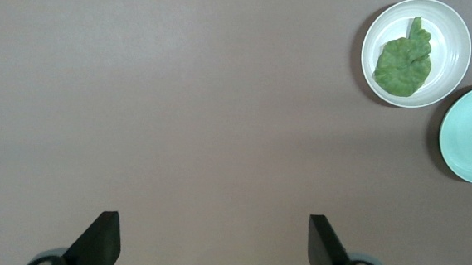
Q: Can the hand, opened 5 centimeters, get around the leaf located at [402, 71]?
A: No
